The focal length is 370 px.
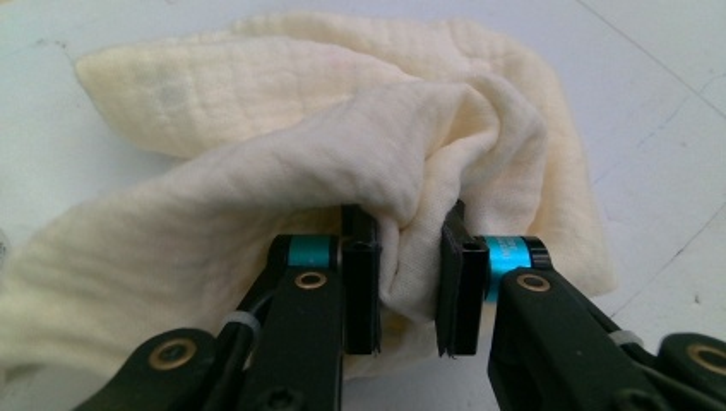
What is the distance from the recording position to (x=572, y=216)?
0.10m

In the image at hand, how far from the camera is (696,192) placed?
0.15 meters

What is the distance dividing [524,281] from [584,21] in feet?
0.56

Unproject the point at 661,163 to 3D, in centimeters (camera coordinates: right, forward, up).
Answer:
(12.1, 15.0, 1.7)

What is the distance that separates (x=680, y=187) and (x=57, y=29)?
10.35 inches

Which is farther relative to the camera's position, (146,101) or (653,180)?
(653,180)

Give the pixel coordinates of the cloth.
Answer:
(283, 146)

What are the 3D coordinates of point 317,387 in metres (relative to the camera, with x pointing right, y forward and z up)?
(-0.006, 0.048, -0.024)

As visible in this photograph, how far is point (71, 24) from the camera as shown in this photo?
0.16 m

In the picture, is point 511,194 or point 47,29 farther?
point 47,29

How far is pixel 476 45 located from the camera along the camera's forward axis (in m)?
0.14

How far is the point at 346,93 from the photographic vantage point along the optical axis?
116 millimetres

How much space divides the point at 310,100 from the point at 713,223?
0.514 ft

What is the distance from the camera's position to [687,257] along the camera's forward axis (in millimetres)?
134

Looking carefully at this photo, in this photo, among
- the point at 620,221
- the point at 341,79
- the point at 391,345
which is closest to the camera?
the point at 391,345

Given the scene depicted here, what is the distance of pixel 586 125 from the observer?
15.5 cm

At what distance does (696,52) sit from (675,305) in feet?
0.43

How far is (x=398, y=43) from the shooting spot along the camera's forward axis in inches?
5.08
